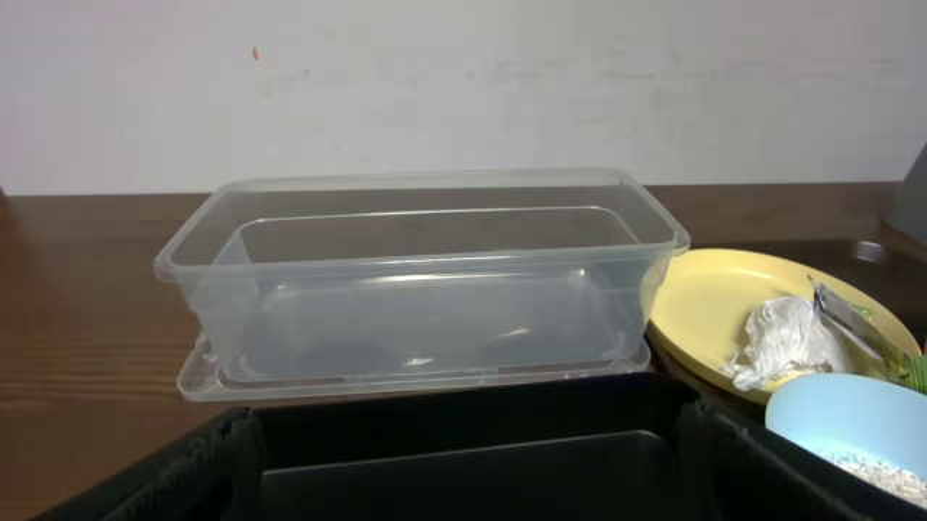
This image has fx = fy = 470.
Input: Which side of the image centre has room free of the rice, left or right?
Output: left
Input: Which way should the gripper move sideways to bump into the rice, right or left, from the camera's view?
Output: right
